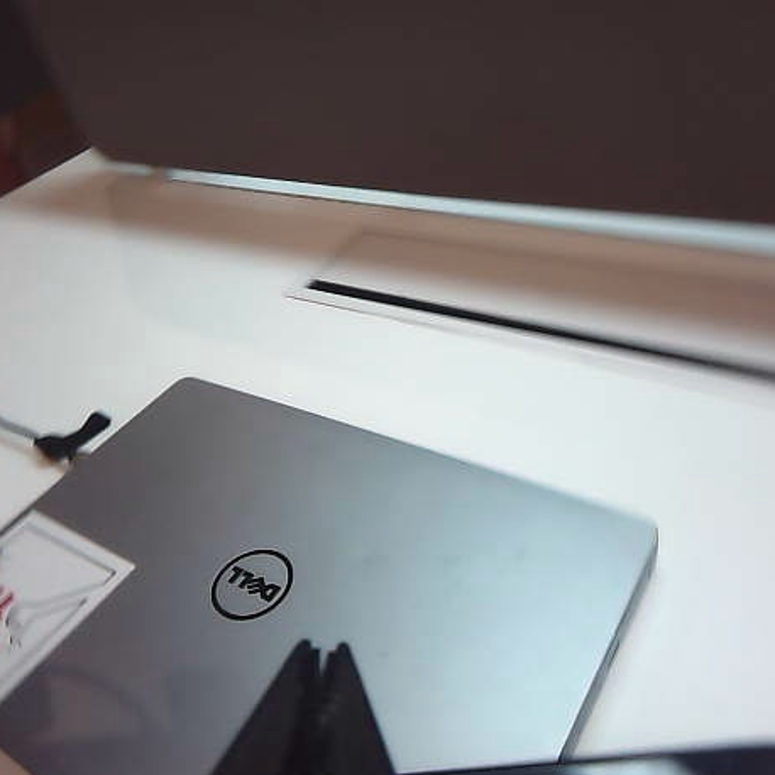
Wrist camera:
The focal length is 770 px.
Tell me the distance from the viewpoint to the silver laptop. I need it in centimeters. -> 40.3 centimeters
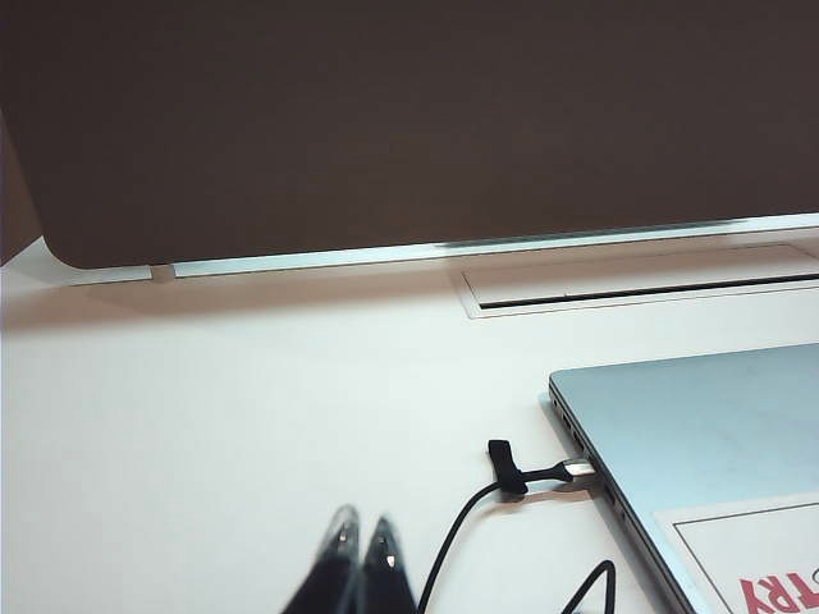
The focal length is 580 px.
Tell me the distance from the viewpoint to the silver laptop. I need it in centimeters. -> 33.7 centimeters
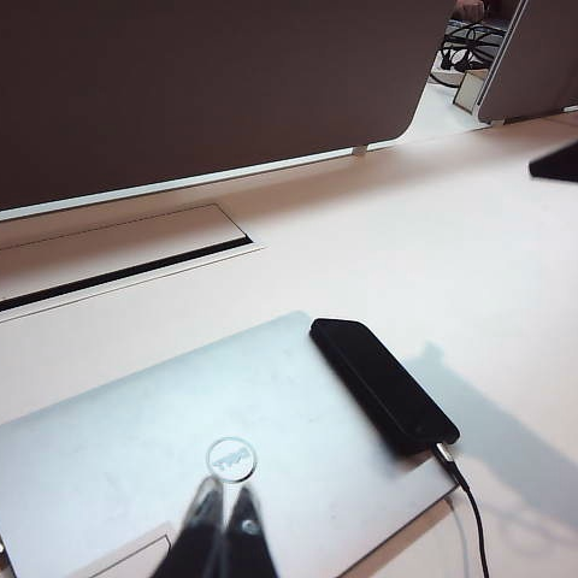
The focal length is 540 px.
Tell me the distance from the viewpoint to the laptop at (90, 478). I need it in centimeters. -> 39.7 centimeters
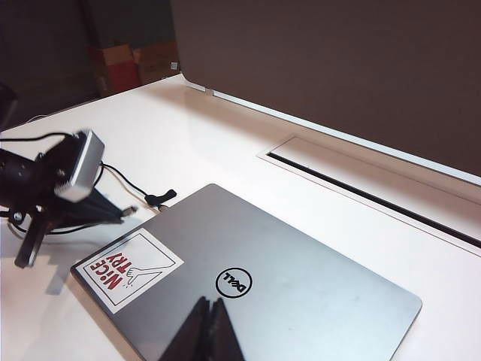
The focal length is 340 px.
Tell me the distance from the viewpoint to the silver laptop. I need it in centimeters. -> 35.2 centimeters
